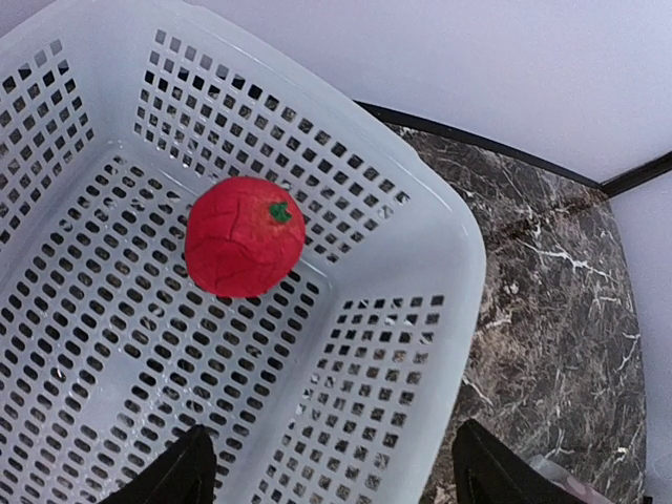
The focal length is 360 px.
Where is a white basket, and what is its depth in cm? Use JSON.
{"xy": [420, 263], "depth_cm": 19.5}
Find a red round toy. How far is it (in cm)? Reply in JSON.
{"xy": [245, 236], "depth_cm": 16.3}
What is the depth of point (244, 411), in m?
0.201
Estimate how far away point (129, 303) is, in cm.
18.9
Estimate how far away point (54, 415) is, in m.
0.150
